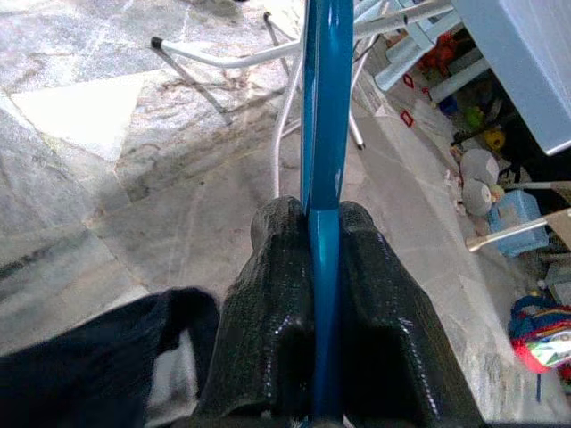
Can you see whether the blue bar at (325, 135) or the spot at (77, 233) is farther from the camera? The spot at (77, 233).
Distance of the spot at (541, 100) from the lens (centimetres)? 46.5 centimetres.
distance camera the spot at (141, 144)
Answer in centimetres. 91.8 centimetres.
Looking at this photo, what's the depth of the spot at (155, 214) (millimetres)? 882 millimetres.
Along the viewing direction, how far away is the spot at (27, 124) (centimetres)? 78.9 centimetres.
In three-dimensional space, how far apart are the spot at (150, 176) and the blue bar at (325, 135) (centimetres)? 90.7 centimetres.
